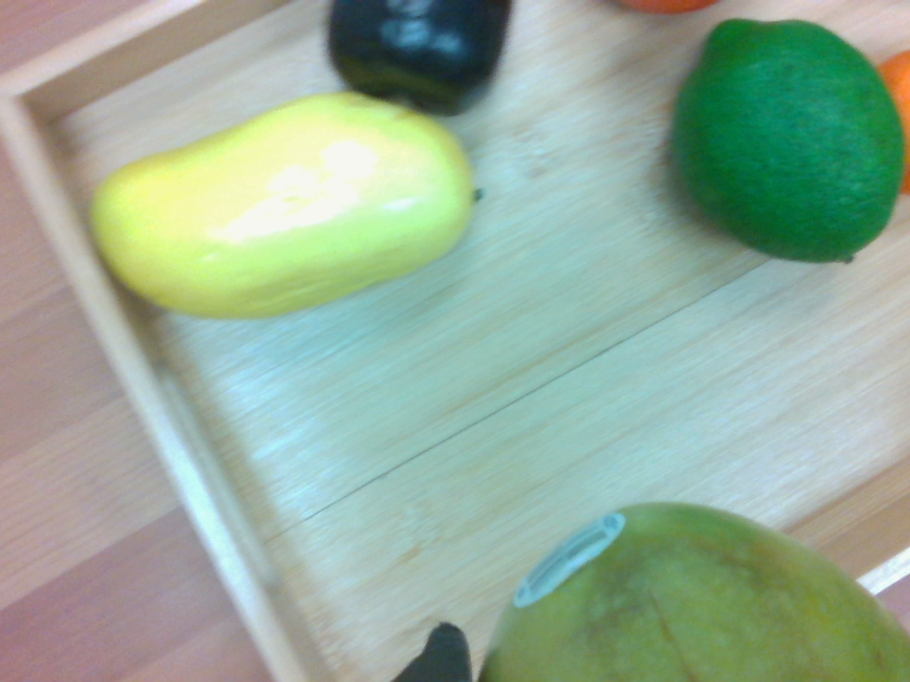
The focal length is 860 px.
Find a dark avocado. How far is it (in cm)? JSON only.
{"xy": [418, 46], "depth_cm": 24.9}
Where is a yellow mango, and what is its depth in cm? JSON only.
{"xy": [282, 203], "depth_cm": 24.5}
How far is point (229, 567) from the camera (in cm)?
27.6
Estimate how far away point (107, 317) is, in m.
0.275
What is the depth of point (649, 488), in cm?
30.3
